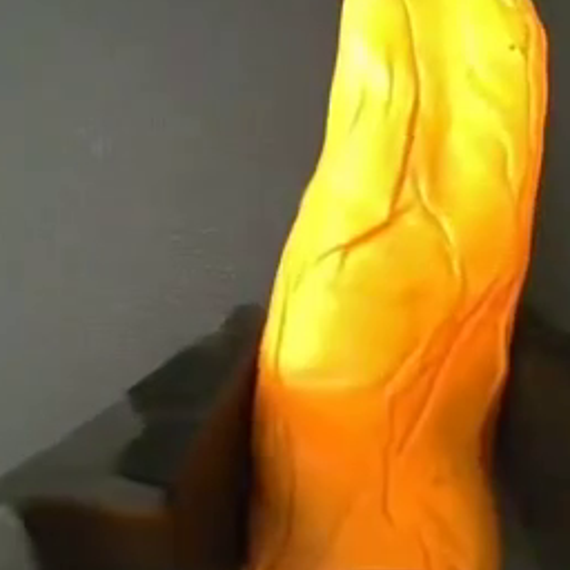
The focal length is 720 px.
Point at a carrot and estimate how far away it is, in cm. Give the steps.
Position in the image: (401, 272)
Opposite edges: (301, 206), (532, 230)
Span in the image = sqrt((532 - 301)^2 + (230 - 206)^2) = 232 px
Actual span: about 2.8 cm
Depth = focal length * actual span / span in the image = 720 * 2.8 / 232 = 8.7 cm
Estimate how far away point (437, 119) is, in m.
0.09
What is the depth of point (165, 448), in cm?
6.5
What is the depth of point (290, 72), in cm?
11.9
